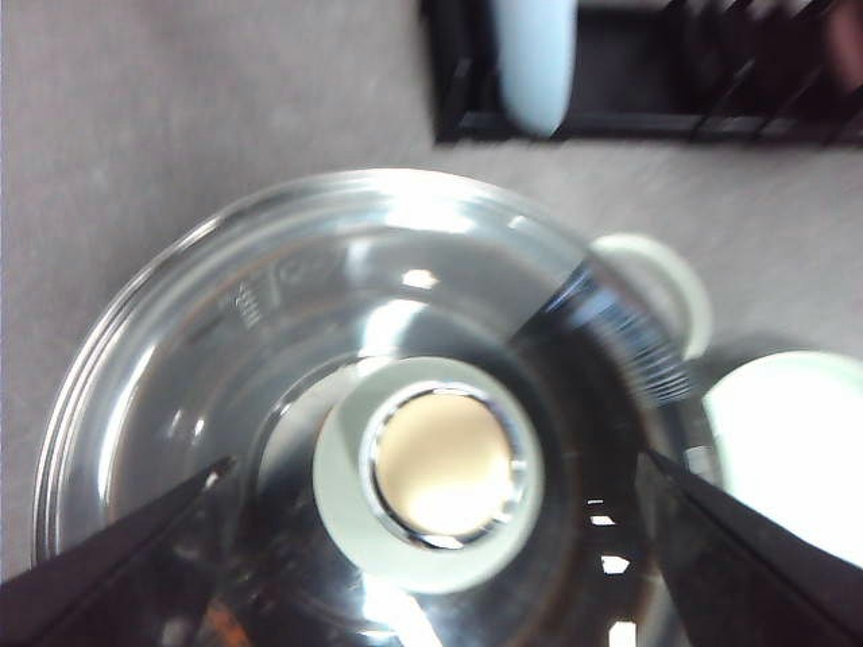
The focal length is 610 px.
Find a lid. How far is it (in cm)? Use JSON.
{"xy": [274, 370], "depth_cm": 29.8}
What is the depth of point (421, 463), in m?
0.167
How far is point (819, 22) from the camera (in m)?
0.478
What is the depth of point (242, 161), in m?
0.394
